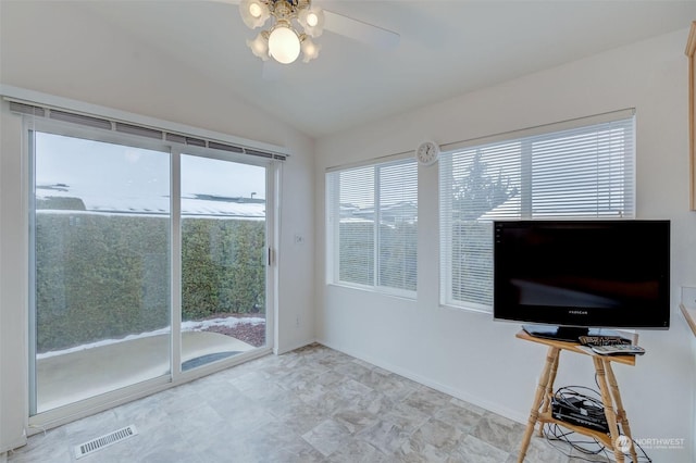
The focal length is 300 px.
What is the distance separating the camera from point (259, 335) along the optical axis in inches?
131

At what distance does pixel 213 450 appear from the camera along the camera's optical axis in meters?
1.90

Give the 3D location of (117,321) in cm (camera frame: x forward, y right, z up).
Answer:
(244, -185, -72)

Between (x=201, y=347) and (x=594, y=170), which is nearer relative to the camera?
(x=594, y=170)

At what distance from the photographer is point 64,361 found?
2.22 metres

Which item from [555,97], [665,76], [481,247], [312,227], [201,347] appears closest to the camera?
[665,76]

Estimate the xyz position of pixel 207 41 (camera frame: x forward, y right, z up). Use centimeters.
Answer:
(230, -107, 144)

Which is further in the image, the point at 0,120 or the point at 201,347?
the point at 201,347

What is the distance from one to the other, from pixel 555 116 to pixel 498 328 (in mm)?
1522

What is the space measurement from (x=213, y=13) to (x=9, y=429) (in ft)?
9.72

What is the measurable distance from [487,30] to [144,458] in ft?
10.8

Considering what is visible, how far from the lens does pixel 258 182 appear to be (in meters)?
3.28

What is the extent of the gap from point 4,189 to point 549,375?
345 cm

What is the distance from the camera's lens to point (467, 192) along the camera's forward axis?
2479 mm

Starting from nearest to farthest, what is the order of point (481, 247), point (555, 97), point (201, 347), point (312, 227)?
point (555, 97)
point (481, 247)
point (201, 347)
point (312, 227)

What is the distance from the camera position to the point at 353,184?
132 inches

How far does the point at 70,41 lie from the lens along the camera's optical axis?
83.7 inches

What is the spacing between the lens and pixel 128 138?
2.43 metres

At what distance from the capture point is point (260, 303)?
10.9ft

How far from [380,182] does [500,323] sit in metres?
1.68

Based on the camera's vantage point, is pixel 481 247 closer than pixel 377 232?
Yes

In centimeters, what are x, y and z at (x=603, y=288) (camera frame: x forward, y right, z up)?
(168, 141, -32)

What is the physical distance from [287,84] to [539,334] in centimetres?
262
